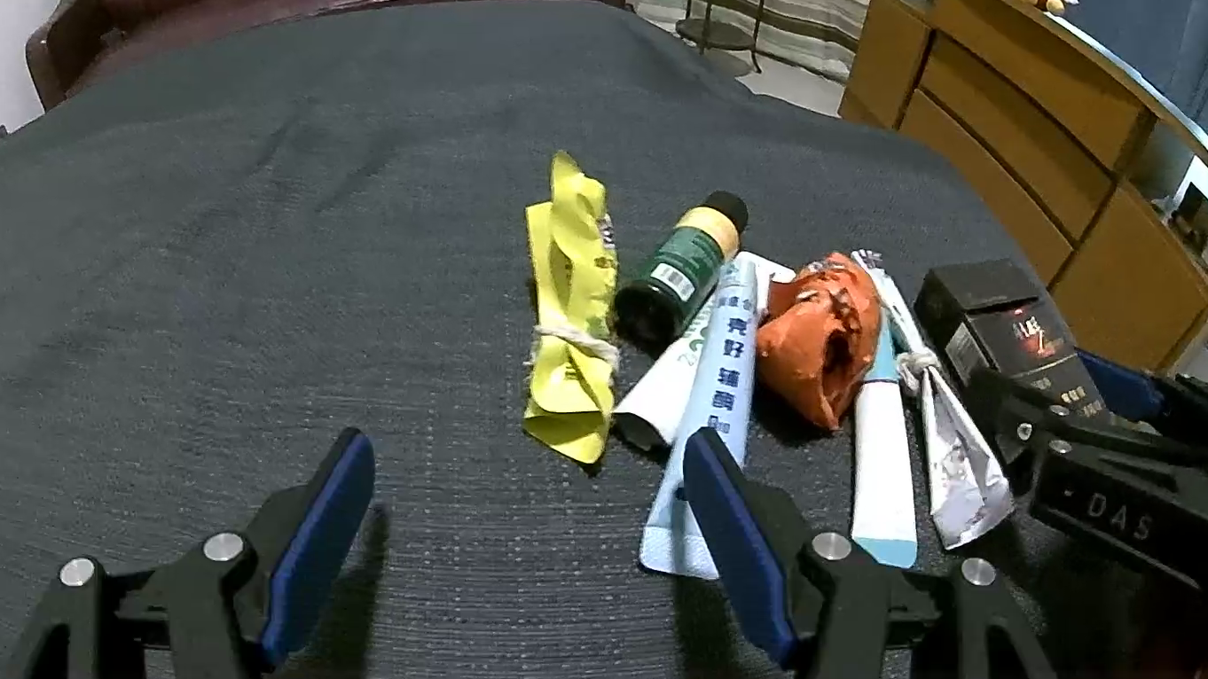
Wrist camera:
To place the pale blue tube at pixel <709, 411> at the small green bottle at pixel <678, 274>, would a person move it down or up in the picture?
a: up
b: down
a

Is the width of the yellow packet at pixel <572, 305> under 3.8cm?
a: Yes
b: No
a

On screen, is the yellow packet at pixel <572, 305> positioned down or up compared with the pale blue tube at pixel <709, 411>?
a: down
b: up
b

